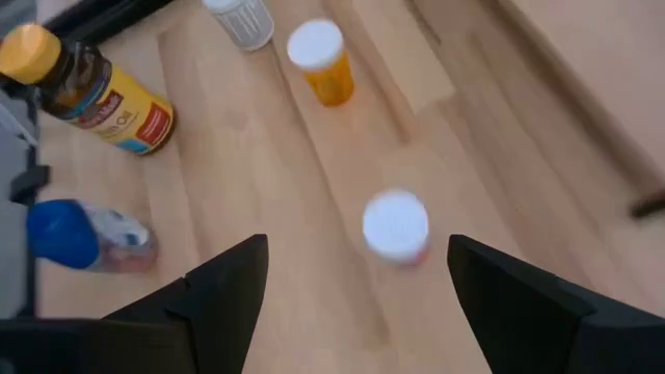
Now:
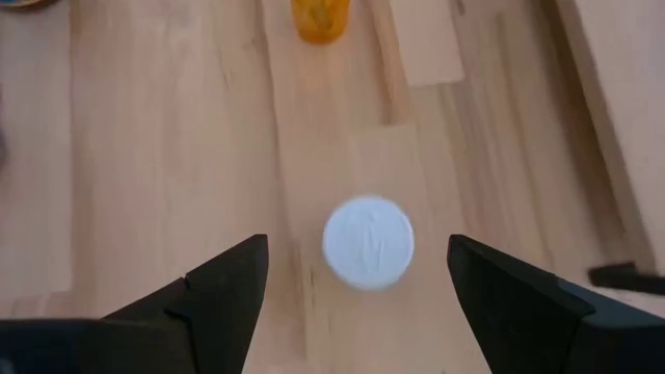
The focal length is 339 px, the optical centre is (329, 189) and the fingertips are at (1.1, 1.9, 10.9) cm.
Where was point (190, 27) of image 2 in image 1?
[249, 125]
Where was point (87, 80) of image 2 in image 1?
[196, 183]
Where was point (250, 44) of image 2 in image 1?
[292, 122]
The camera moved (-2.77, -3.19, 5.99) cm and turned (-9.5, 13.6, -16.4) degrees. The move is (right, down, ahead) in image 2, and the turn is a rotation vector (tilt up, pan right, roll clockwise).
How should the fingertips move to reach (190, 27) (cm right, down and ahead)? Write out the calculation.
In image 1: (249, 125)
Lens distortion: small
With the camera's turn undone = (249, 125) rotated by (9.5, -13.6, 16.4) degrees = (185, 21)
Shift in y = 21 - 27 = -6 px, too small to triangulate
Depth by eye: about 24.3 cm
Right of the camera = (x - centre x) * depth / focal length = (190 - 329) * 24.3 / 339 = -10.0 cm
Down from the camera = (y - centre y) * depth / focal length = (27 - 189) * 24.3 / 339 = -11.6 cm
Offset = (right, down, depth) - fingertips = (-10.0, -11.6, 24.3) - (1.1, 1.9, 10.9) = (-11.1, -13.5, 13.4) cm
Between the fingers? no
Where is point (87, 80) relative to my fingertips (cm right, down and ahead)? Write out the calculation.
In image 1: (196, 183)
Lens distortion: small, but the shift is too small to rely on once the turn is undone
Depth by eye: about 23.4 cm
Right of the camera: about -16.9 cm
Down from the camera: about -7.6 cm
Offset = (right, down, depth) - fingertips = (-16.9, -7.6, 23.4) - (1.1, 1.9, 10.9) = (-18.0, -9.5, 12.5) cm
Between the fingers? no
